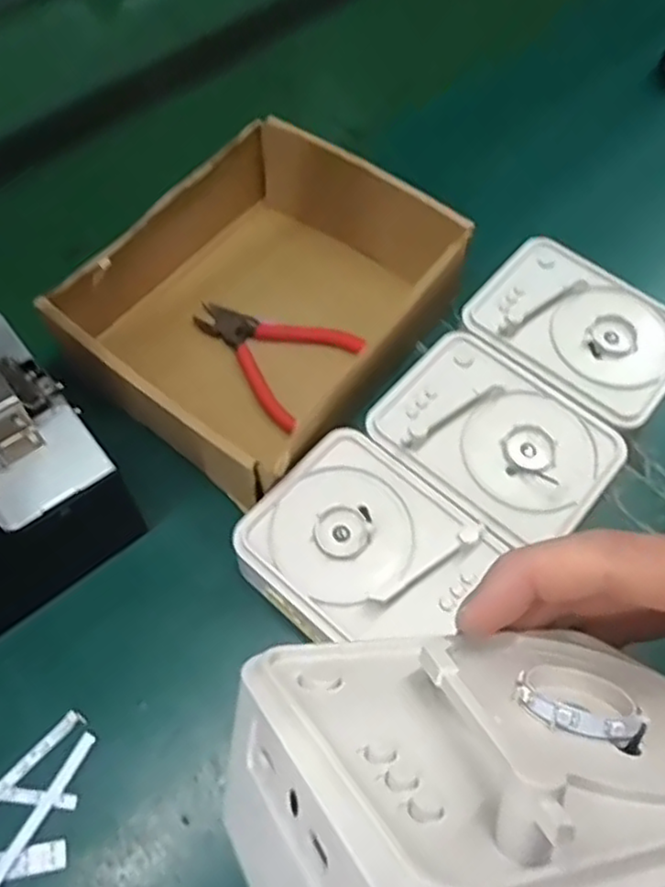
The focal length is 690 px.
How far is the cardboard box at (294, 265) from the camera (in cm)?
43.8
